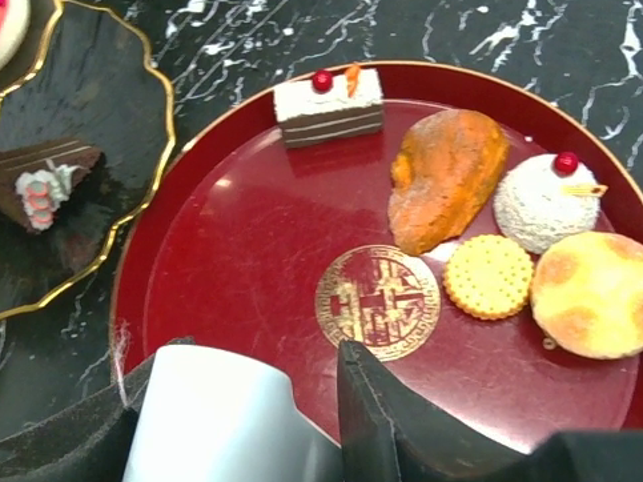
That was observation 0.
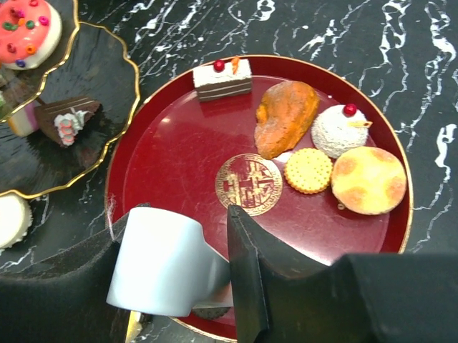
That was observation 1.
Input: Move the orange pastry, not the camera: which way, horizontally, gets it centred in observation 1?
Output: Left.
